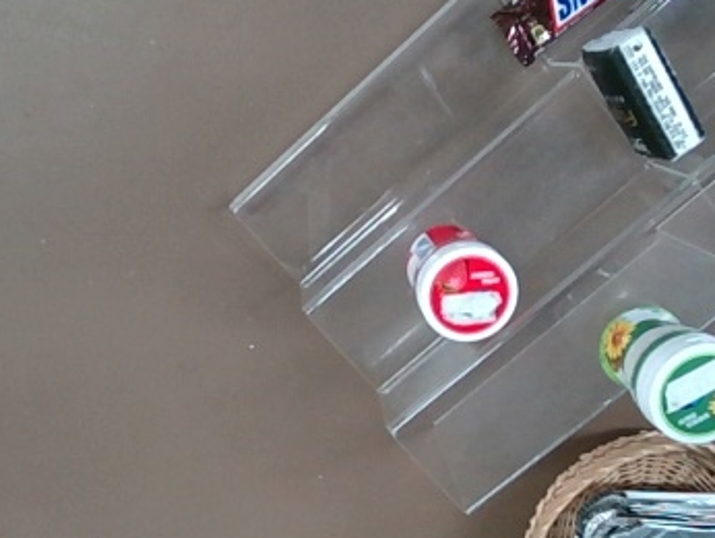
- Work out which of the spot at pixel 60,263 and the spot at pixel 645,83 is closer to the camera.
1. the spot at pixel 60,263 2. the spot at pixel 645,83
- 2.
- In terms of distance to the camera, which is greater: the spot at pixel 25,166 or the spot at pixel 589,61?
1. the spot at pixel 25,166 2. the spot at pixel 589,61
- 1.
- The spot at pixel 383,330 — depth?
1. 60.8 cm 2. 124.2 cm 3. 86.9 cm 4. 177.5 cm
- 1.
